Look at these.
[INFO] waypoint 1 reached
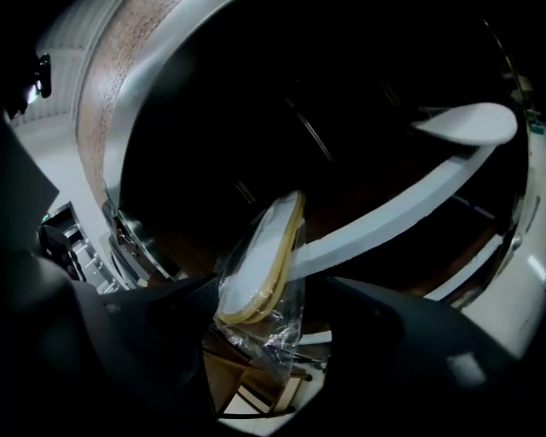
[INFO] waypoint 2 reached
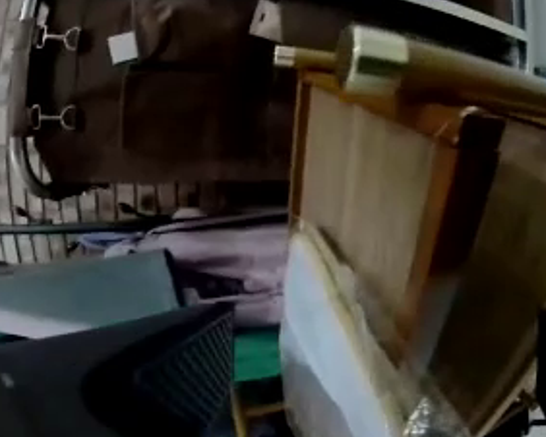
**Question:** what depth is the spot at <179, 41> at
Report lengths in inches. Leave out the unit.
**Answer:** 14

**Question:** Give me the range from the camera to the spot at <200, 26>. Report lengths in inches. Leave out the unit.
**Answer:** 14

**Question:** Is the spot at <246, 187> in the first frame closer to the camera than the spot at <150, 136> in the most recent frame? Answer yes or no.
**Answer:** no

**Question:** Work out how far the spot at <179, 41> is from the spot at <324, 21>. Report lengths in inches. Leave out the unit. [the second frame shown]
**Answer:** 8

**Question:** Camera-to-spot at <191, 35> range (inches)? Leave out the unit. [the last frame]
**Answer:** 14

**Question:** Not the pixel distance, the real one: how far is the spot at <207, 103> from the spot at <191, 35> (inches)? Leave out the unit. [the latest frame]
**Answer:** 4

